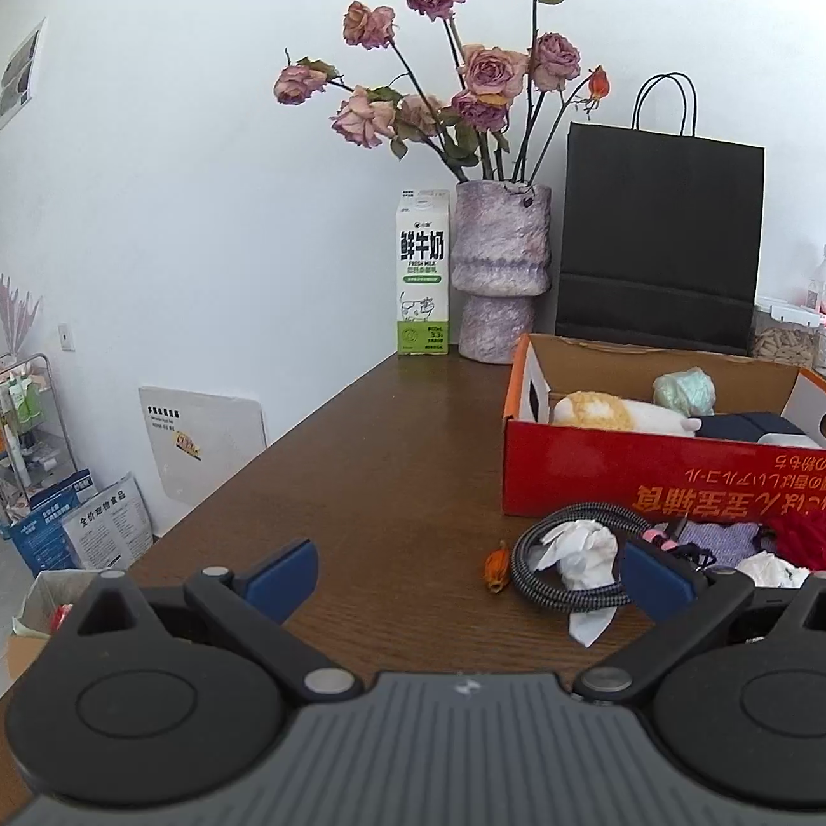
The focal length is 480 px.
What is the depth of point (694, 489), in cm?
28.2
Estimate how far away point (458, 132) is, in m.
0.535
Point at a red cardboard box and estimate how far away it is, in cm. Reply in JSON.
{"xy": [711, 480], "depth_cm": 27.7}
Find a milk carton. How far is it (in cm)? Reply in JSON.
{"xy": [422, 216], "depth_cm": 59.2}
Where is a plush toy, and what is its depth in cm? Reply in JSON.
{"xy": [598, 411], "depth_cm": 34.1}
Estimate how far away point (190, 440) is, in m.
1.002
